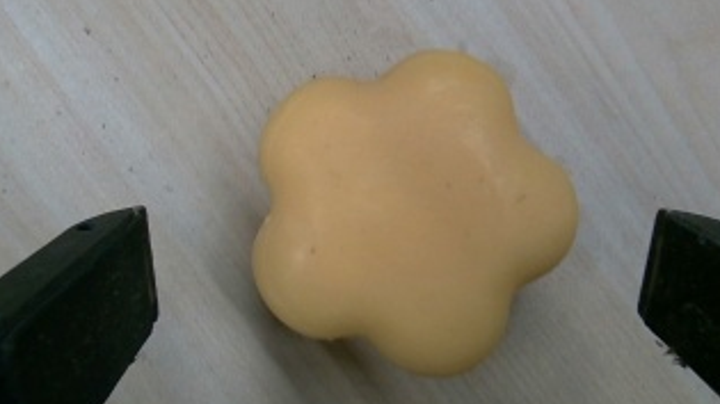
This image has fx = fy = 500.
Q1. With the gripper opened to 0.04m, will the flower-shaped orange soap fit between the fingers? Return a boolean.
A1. false

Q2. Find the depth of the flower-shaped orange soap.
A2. 0.092m

